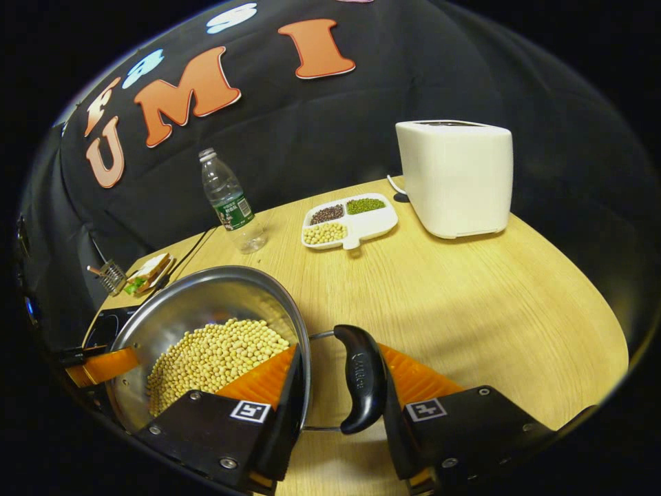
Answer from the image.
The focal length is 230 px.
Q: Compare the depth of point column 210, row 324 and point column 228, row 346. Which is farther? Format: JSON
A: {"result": "point column 210, row 324"}
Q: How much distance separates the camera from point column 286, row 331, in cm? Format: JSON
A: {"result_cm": 18.1}
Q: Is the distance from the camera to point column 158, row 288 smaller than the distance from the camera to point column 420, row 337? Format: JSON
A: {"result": false}
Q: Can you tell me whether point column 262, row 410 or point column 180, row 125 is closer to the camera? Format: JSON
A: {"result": "point column 262, row 410"}
